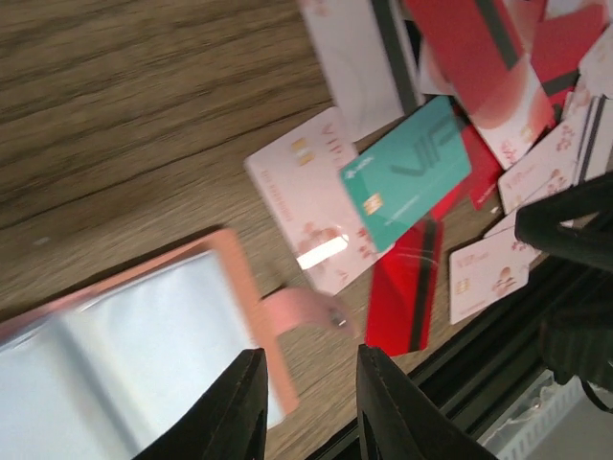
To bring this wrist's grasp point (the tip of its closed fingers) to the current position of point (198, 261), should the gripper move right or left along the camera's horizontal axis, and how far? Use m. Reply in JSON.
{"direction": "left", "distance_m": 0.047}

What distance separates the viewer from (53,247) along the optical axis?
0.14 meters

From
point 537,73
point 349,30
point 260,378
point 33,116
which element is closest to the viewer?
point 260,378

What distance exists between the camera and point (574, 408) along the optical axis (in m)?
0.36

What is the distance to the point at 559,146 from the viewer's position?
0.27 m

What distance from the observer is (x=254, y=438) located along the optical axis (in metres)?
0.08

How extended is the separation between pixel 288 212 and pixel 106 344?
0.09 metres

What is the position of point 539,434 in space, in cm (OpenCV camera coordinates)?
(20.9, 18.3, 33.8)

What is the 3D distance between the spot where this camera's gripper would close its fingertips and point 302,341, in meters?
0.10

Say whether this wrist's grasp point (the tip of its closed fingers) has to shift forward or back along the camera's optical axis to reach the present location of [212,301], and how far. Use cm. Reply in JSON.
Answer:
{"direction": "forward", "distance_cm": 6.6}

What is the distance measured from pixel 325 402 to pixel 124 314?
124mm

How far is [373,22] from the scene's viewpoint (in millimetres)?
183

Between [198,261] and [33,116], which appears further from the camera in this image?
[198,261]

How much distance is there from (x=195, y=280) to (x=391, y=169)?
0.383 ft

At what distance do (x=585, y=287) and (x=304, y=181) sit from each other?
308 mm

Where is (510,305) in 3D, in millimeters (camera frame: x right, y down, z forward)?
(156, 56, 289)

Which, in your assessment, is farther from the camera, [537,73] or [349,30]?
[537,73]

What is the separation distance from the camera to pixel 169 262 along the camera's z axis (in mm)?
154

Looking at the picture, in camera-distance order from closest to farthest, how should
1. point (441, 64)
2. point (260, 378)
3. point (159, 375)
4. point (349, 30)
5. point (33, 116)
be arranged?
point (260, 378), point (33, 116), point (159, 375), point (349, 30), point (441, 64)

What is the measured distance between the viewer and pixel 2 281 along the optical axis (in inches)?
5.10

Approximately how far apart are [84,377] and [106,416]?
0.02m

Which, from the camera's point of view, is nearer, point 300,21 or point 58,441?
point 58,441

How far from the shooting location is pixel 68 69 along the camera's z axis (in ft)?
0.42

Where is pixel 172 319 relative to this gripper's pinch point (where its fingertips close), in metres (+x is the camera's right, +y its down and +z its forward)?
(-0.057, 0.001, 0.059)

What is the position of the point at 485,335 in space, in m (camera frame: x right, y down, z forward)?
(0.131, 0.077, 0.279)

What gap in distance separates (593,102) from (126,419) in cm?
36.3

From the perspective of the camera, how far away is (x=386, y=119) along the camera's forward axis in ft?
0.65
